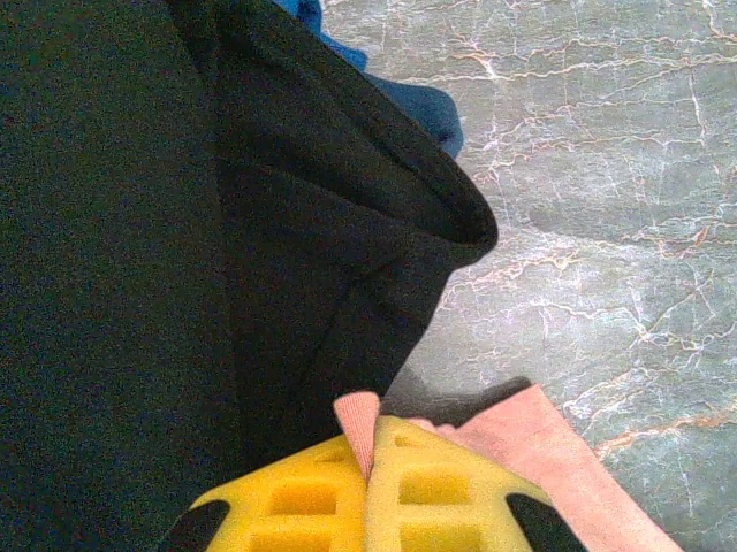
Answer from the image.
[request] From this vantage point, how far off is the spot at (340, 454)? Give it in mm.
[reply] The spot at (340, 454) sits about 79mm away.
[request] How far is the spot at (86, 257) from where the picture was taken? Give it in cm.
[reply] Its depth is about 8.7cm.
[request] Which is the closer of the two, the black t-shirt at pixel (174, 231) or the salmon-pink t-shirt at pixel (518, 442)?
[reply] The black t-shirt is the nearer one.
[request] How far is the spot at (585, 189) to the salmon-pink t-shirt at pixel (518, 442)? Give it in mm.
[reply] roughly 121mm
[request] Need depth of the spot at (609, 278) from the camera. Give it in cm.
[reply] Close to 21.1cm.
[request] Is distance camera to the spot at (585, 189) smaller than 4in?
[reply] no
